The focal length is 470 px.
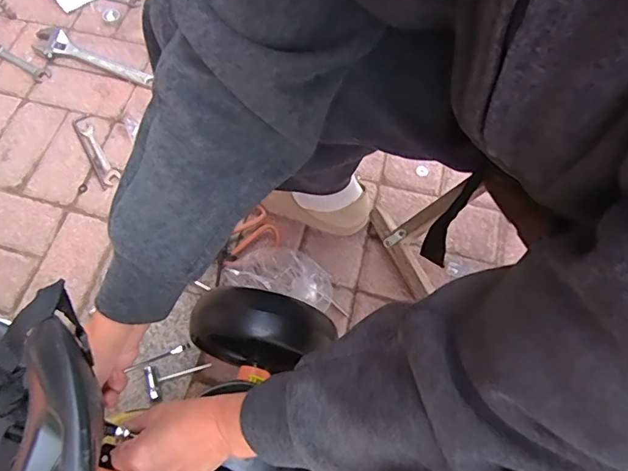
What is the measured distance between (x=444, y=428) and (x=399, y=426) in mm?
36

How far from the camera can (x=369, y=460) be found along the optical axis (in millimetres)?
316

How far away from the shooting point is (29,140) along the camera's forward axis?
80.3 centimetres

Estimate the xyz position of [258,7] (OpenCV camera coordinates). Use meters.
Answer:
(-0.034, -0.133, 0.277)

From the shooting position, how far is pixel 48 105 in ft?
2.780

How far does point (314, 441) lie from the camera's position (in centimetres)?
33.1

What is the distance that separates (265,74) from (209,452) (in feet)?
1.004

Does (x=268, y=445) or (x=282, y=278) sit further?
(x=282, y=278)

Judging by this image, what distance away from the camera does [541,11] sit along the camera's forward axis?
6.94 inches

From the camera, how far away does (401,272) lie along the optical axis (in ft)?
2.431

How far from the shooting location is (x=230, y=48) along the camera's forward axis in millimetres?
287

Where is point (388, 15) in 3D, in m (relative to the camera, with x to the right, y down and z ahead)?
(0.042, -0.132, 0.296)

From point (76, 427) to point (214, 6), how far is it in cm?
25.3

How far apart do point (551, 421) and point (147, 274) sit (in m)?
0.276

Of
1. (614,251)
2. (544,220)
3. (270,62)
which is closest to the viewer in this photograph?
(614,251)

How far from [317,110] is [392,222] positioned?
17.53 inches

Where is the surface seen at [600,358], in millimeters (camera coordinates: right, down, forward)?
(112, 49, 205)

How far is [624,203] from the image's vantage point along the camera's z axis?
214mm

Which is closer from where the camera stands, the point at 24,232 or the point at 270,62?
the point at 270,62

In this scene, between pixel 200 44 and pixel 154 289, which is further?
pixel 154 289

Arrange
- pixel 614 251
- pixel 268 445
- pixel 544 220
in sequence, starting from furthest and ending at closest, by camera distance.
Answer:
pixel 544 220 > pixel 268 445 > pixel 614 251

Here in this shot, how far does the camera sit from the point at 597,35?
0.572ft

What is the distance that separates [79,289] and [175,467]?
0.414 meters
